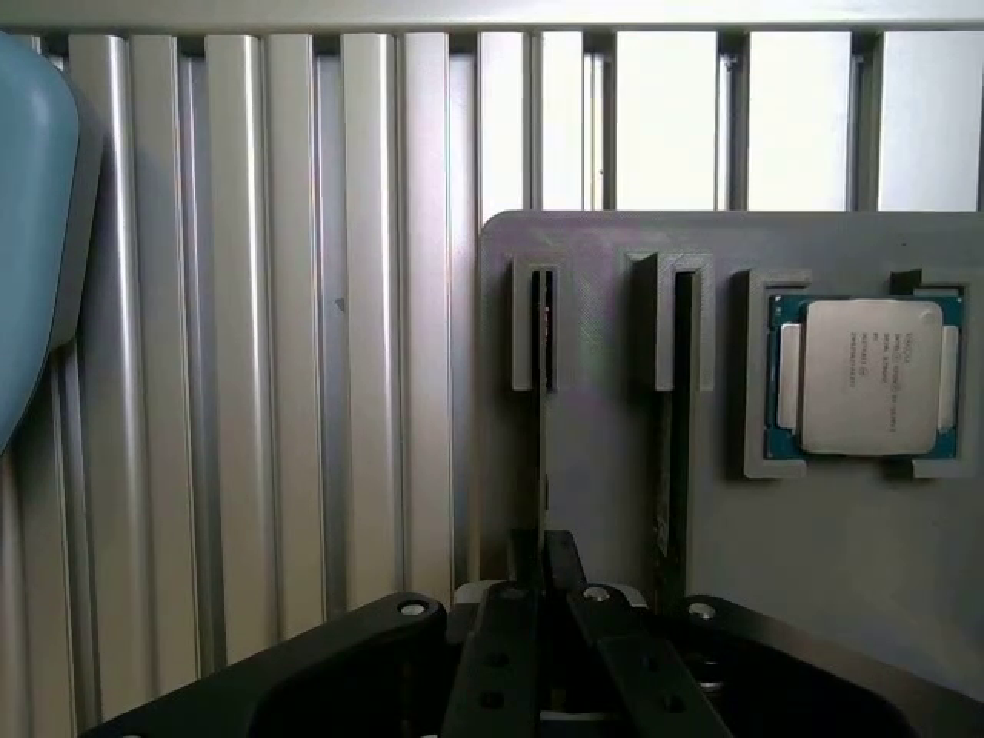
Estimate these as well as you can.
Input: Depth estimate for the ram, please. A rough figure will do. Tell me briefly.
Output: Close to 16 cm.
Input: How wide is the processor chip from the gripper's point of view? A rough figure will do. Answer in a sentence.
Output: I'd put it at 5 cm.
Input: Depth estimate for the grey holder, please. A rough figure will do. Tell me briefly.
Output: 18 cm from the camera.
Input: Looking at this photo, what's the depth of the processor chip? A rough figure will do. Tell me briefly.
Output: Around 16 cm.
